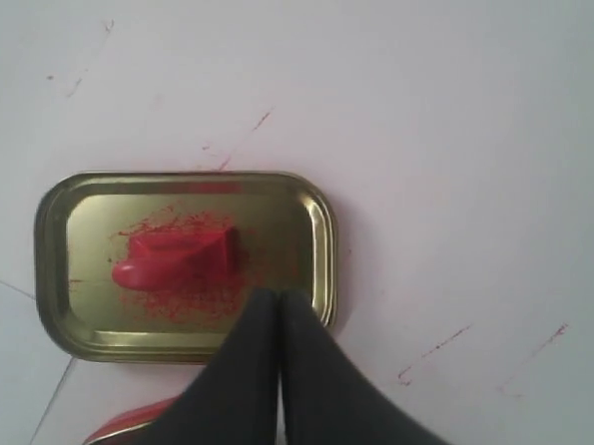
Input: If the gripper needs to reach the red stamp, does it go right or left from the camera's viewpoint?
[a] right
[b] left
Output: b
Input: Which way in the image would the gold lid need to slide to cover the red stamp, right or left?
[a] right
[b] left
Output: b
